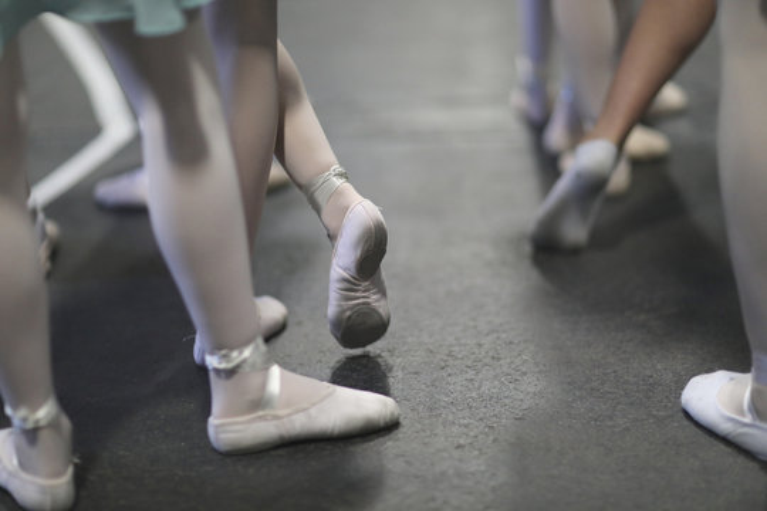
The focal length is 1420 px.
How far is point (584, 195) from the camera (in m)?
1.91
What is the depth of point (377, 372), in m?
1.69
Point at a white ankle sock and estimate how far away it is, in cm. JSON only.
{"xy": [575, 199], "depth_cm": 192.6}
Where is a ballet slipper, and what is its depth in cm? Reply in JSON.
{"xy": [297, 416], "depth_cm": 152.7}
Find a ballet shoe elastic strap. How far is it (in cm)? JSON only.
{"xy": [240, 358], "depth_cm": 147.6}
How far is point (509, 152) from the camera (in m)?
2.42
